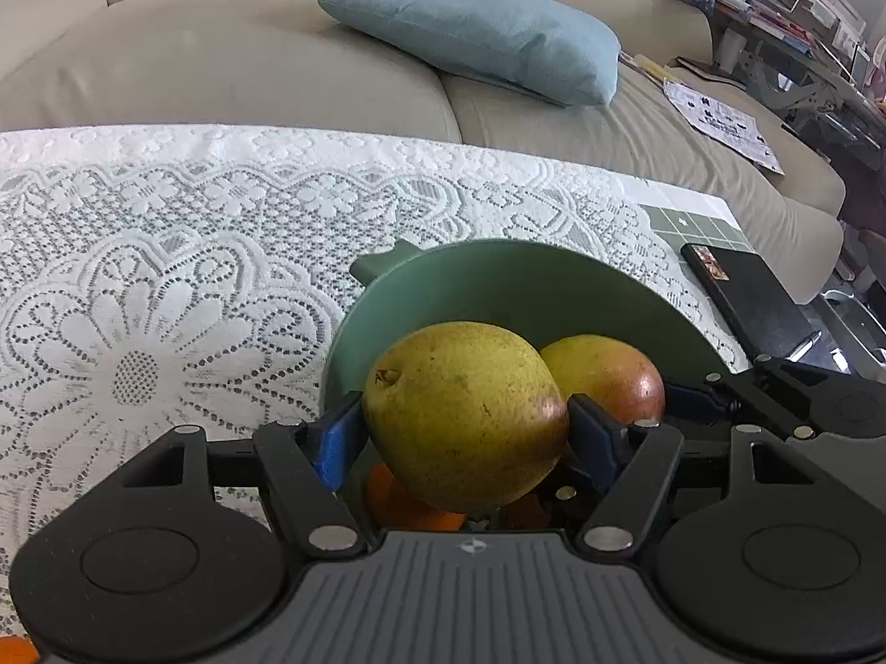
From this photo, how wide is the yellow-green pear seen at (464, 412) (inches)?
2.1 in.

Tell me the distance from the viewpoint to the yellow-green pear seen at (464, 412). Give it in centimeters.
11.6 cm.

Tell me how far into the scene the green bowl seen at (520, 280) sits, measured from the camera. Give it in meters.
0.242 m.

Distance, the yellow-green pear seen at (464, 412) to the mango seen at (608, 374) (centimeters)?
7.9 cm.

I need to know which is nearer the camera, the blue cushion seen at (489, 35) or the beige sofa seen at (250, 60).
The beige sofa.

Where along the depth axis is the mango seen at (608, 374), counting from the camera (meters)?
0.174 m.

